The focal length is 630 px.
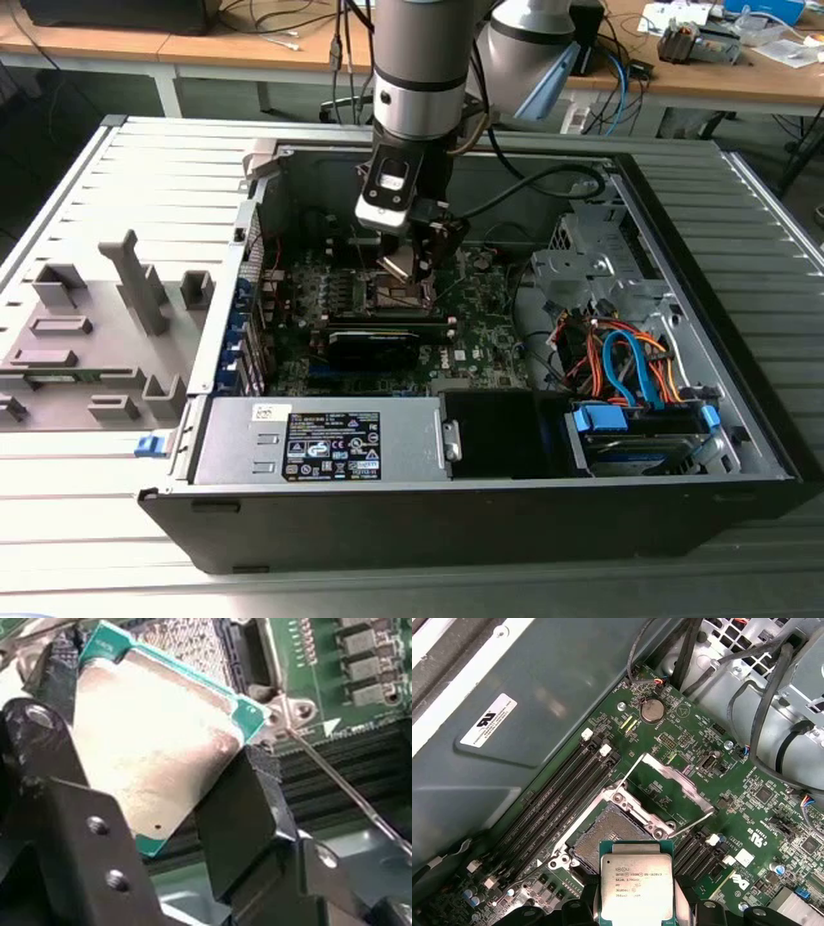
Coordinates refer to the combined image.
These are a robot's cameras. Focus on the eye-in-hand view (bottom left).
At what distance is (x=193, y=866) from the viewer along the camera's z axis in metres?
0.269

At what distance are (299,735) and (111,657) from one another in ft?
0.373

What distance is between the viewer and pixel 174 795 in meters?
0.151

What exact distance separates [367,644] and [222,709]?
0.302 ft

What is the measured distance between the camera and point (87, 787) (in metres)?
0.095

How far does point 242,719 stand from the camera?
0.498ft

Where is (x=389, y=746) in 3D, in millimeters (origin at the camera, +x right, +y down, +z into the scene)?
(68, -10, 251)

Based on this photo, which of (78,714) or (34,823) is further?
(78,714)

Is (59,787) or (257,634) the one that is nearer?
(59,787)

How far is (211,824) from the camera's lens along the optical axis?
0.148 m

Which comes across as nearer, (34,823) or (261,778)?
(34,823)

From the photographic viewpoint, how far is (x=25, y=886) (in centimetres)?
9.2

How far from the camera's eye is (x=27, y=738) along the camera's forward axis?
0.108 m

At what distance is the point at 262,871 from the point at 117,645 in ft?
0.191

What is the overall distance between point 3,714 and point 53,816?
0.036 meters

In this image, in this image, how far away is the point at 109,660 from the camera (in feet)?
0.458

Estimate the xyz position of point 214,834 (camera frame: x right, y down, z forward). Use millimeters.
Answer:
(2, 14, 145)

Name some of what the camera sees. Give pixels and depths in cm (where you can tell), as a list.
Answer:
- cpu (158, 724): 14.4 cm
- thin wire locking lever (360, 799)
